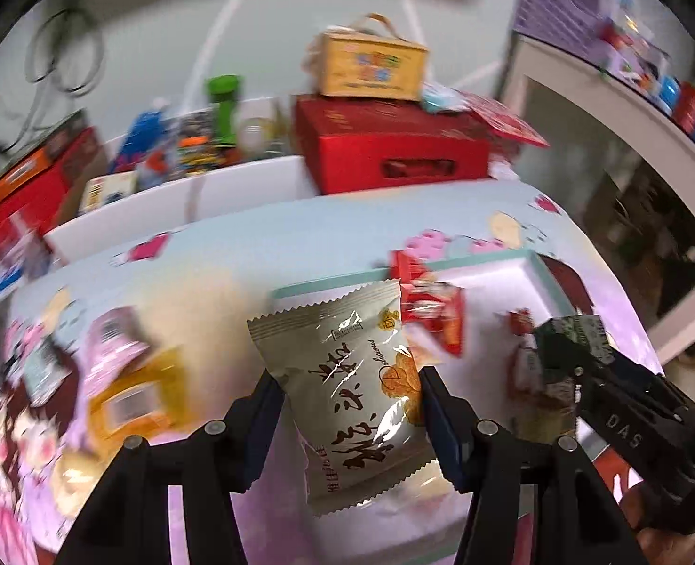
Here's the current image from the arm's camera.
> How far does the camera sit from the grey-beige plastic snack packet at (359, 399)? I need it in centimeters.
About 9.6 cm.
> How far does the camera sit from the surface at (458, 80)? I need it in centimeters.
About 58.0 cm.
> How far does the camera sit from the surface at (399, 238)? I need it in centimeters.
About 32.0 cm.
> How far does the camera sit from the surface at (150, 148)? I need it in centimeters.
About 42.8 cm.
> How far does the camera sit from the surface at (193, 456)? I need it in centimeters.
About 5.9 cm.
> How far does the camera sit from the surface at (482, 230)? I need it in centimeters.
About 33.9 cm.
